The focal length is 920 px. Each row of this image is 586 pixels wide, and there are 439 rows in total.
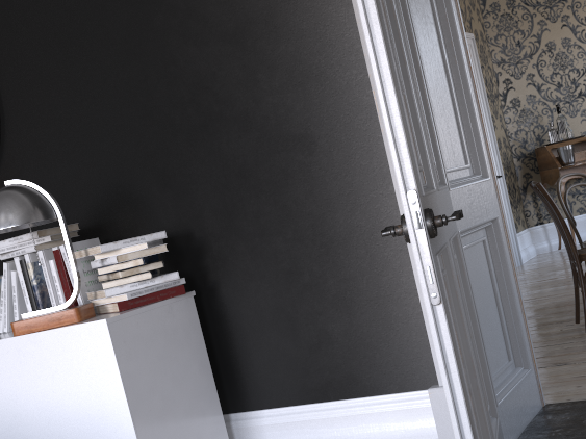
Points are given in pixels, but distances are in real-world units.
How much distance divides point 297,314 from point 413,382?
55 cm

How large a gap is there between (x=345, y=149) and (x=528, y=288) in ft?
16.2

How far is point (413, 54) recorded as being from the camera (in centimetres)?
324

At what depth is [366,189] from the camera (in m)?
3.51

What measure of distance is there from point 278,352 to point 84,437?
2.76 ft

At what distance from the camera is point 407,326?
137 inches

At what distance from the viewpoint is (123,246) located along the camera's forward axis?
11.9 feet

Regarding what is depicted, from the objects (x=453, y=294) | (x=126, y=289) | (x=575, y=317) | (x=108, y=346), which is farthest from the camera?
(x=575, y=317)

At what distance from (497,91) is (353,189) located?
7497mm

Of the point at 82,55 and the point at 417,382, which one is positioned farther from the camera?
the point at 82,55

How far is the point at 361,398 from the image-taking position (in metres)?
3.61

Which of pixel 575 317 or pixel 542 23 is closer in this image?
pixel 575 317

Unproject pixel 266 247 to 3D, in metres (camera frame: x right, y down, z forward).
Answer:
(-0.10, 0.11, 3.74)

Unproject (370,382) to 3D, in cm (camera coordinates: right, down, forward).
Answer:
(30, 64, 359)

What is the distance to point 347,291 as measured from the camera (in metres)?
3.59

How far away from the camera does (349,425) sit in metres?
3.63

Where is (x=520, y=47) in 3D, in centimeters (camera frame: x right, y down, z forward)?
(261, -196, 1070)

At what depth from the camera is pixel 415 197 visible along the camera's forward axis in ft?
7.63

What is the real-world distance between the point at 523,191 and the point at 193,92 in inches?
296

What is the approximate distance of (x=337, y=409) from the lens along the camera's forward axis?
3.65 metres

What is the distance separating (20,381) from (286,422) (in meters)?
1.07

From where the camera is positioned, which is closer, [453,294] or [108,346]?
[453,294]

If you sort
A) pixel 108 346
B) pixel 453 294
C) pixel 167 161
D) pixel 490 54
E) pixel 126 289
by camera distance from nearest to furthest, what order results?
pixel 453 294 → pixel 108 346 → pixel 126 289 → pixel 167 161 → pixel 490 54
